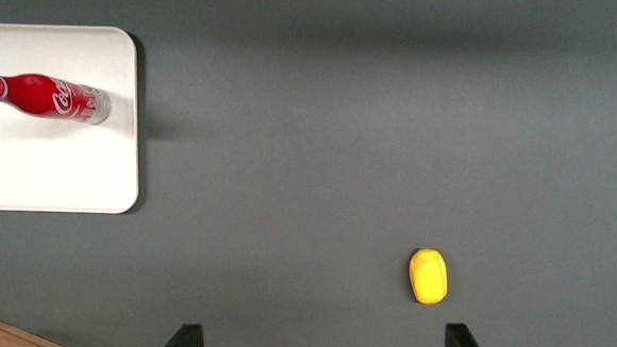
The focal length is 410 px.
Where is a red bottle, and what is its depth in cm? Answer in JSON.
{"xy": [53, 97], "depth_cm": 47.4}
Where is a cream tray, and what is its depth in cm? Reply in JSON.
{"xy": [64, 169], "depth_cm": 59.1}
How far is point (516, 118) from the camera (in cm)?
58.1
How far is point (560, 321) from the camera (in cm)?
60.9
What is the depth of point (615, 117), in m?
0.580
